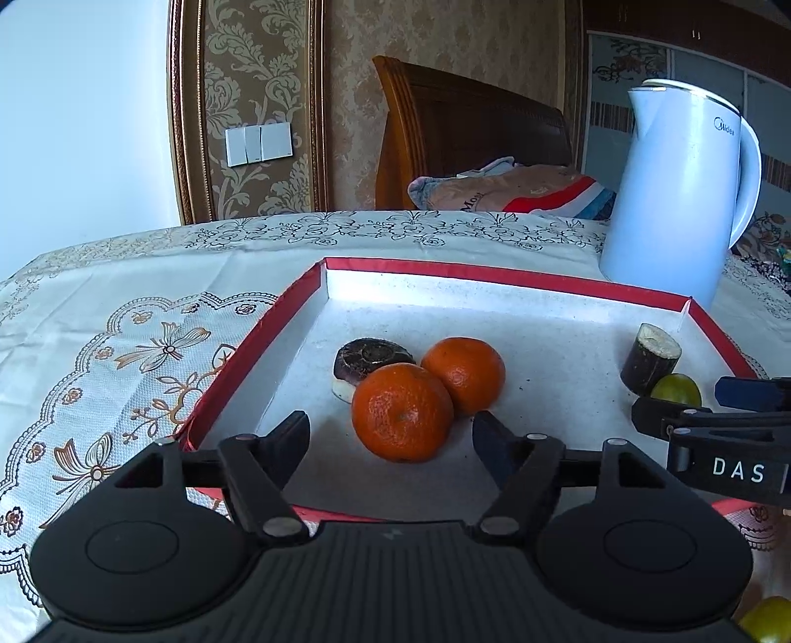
**Suppose the green fruit at pixel (674, 387) gets nudged to the right in the picture; would it end up more centred?**
no

**If this photo were flipped top-to-bottom, which side of the green fruit at pixel (674, 387) would the orange at pixel (402, 409) be on: left or right?**
left

**In a 1x2 grid whose cells are indexed by increasing x, which cell contains the patterned cloth at pixel (116, 333), column 0 or column 1?**
column 0

**To move the patterned cloth at pixel (116, 333) toward the middle of the image, do I slide it left or right?**
right

